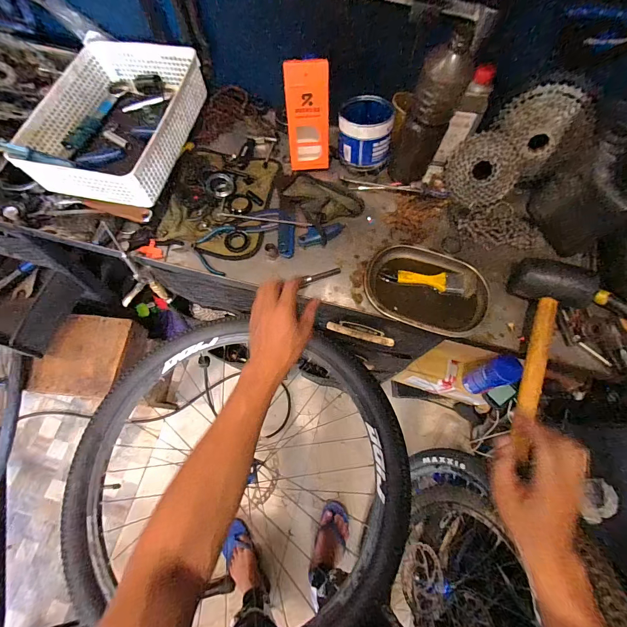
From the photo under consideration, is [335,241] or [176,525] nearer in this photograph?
[176,525]

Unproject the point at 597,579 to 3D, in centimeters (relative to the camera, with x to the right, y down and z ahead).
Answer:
(57.4, 53.7, 66.8)

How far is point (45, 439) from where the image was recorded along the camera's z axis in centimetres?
128.6

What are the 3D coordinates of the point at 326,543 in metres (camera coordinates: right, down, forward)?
(0.047, 0.815, 1.166)

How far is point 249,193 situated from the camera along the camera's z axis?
665mm

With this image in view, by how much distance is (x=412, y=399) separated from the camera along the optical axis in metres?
1.328

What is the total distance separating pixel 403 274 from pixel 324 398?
0.858 m

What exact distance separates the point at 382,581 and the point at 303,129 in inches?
32.74

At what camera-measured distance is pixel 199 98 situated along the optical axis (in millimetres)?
674

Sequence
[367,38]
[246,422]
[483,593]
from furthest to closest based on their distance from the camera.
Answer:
[483,593] → [367,38] → [246,422]

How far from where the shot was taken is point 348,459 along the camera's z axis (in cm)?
127.6

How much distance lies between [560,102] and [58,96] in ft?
2.953

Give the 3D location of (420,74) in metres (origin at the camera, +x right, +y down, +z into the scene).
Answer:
(0.163, -0.364, 0.503)

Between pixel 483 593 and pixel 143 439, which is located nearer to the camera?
pixel 483 593

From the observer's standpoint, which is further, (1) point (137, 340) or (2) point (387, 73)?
(1) point (137, 340)

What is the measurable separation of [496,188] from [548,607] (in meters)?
0.616

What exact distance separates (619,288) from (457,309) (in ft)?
0.923

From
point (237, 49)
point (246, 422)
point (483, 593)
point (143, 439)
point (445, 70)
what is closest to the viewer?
point (246, 422)

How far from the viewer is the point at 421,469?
1.070 meters

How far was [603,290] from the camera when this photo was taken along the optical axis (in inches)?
22.67

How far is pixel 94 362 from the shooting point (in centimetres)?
101.2

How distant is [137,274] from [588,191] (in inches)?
31.37

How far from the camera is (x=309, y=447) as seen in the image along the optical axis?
4.175 feet
